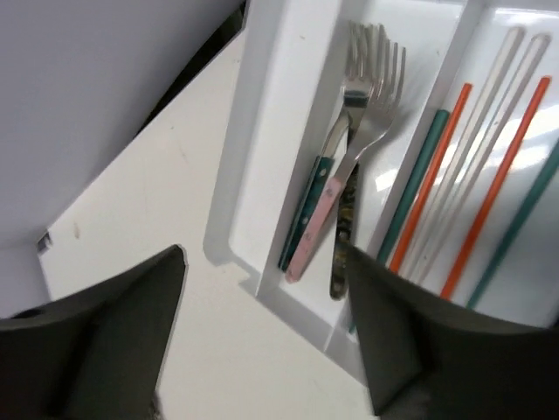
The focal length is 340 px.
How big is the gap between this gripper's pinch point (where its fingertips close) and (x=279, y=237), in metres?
0.161

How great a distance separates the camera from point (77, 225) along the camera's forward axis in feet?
2.140

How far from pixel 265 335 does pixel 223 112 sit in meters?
0.243

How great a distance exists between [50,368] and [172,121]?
1.291 feet

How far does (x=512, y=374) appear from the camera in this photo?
0.162 ft

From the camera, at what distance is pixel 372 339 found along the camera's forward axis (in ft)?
0.357

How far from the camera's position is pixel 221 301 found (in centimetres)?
40.8

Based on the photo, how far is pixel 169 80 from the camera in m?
0.410

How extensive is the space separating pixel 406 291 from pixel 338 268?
0.195m

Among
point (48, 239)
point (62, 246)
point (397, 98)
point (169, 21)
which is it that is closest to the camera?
point (397, 98)

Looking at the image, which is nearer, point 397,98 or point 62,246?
point 397,98

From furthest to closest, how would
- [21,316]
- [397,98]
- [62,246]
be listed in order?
[62,246]
[397,98]
[21,316]

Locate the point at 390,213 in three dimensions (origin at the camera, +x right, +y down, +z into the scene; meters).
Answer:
(0.082, -0.002, 0.253)

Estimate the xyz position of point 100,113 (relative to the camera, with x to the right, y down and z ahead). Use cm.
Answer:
(-22.1, -12.5, 41.8)

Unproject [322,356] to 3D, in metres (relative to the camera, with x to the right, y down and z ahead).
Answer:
(0.041, 0.134, 0.323)

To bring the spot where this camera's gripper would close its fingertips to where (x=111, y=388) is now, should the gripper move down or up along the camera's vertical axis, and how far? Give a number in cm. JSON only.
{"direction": "down", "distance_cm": 2.7}

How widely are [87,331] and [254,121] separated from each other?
0.282 metres

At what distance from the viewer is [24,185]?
20.63 inches

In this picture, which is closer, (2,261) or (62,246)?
(62,246)

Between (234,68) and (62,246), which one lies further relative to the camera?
(62,246)

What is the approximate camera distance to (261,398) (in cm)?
38.9

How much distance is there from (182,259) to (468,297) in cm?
19.6

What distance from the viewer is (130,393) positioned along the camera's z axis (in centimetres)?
9.5

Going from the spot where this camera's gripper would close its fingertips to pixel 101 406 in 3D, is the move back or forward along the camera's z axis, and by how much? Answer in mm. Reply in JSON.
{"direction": "back", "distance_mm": 68}

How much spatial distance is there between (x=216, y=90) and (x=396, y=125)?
203 mm

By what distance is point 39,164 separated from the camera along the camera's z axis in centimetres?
48.1

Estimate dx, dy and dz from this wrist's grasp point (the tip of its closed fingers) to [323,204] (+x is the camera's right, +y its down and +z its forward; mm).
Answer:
(42, -25, 129)
